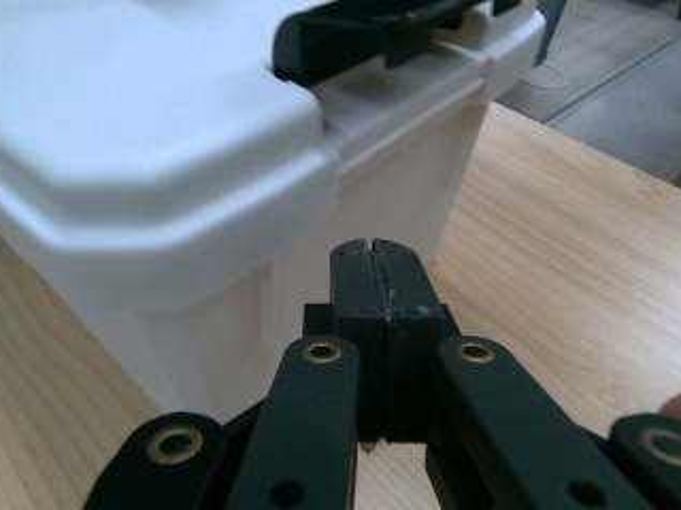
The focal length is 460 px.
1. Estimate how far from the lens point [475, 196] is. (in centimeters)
approx. 30.4 centimeters
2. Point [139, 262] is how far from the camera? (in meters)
approx. 0.095 meters
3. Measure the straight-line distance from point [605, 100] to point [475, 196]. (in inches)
approx. 70.7 inches
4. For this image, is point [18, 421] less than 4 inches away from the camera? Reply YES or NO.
NO
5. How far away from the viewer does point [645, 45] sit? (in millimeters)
approx. 2141 millimeters
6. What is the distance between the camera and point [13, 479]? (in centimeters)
approx. 17.2 centimeters
